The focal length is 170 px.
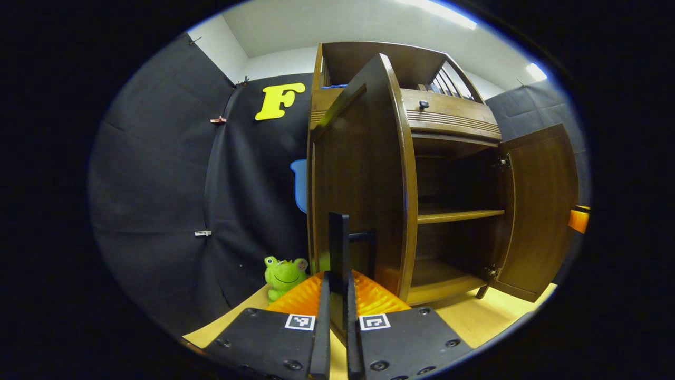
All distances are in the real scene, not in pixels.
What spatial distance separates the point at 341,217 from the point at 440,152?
1.982 feet

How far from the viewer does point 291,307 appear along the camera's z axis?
0.07 meters

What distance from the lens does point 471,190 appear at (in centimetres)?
50.6

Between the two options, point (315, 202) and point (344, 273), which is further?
point (315, 202)

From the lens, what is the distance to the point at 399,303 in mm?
73

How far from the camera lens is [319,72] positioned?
0.43 m

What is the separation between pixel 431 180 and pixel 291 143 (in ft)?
2.46

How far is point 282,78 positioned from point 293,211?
40.53 inches

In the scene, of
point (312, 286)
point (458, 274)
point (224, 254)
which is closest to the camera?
point (312, 286)

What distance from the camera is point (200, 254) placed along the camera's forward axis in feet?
2.05

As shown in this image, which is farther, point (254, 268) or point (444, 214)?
point (254, 268)

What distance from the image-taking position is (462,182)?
57.5 centimetres

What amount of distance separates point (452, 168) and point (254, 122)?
1.11 metres

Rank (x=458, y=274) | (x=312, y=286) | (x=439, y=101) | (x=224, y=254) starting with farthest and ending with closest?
(x=224, y=254)
(x=458, y=274)
(x=439, y=101)
(x=312, y=286)

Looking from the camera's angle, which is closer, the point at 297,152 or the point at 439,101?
the point at 439,101

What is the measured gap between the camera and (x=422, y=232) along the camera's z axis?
72.0 centimetres

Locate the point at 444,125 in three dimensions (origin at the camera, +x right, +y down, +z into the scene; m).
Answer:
(0.283, -0.197, 0.344)

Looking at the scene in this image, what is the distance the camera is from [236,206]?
82.7cm

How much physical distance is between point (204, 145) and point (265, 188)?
1.545 ft

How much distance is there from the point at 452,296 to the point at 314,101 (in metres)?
0.78

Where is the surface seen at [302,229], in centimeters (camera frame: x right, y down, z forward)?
(-18.3, 22.5, 86.3)

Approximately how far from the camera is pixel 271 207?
85.4cm

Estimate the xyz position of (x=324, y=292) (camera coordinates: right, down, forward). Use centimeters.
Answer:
(-0.8, 7.5, 9.3)
